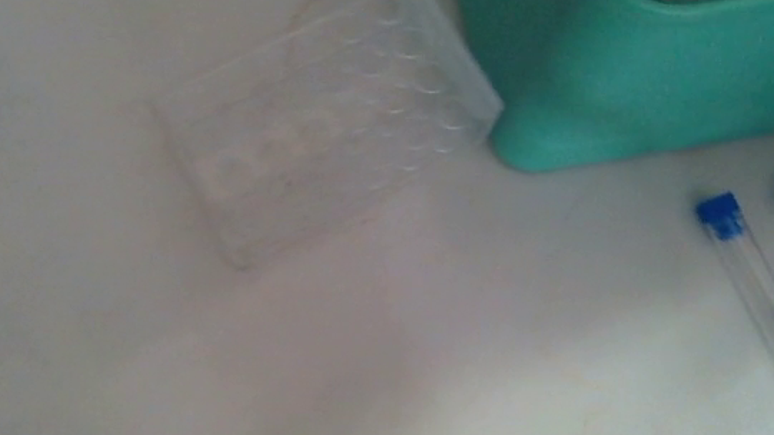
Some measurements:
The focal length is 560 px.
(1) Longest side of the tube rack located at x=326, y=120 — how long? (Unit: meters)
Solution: About 0.148 meters, I think.
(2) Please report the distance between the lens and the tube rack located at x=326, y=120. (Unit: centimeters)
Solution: The depth is 27.1 centimeters.
